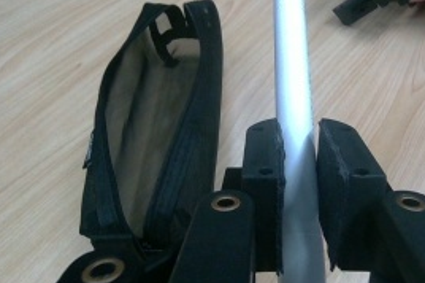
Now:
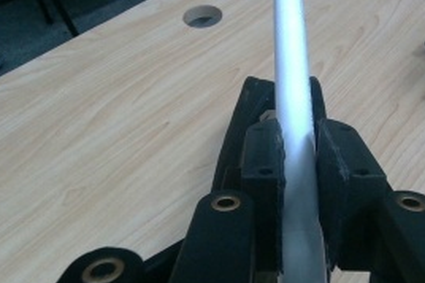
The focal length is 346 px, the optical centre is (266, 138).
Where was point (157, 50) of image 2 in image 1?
[69, 2]
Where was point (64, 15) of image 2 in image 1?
out of view
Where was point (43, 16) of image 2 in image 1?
out of view
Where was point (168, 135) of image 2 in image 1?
[81, 75]
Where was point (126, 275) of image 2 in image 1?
on the gripper
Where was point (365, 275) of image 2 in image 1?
hidden
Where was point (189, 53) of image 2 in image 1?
[102, 2]
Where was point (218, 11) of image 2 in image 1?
out of view
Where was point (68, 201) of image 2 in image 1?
out of view
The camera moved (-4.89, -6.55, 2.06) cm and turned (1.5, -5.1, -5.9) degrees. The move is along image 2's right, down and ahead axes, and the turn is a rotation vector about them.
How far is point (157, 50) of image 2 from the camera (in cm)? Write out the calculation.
Same point in image 1: (69, 2)
Lens distortion: small
Corrected for the turn = (69, 2) rotated by (-1.5, 5.1, 5.9) degrees = (123, 1)
Shift in y = 1 − 50 = -49 px
Pixels from centre = 1 − 138 = -137 px
Depth = (focal length × move down − pixels from centre × move ahead) ÷ shift = (346 × (-6.55) − (-137) × 2.06) ÷ (-49) = (-2266.3 − (-282.22)) ÷ (-49) = -1984.08 ÷ (-49) = 40.5 cm
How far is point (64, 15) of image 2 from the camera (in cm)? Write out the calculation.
Same point in image 1: out of view, so can't triangulate
Depth by eye ≈ 128.7 cm
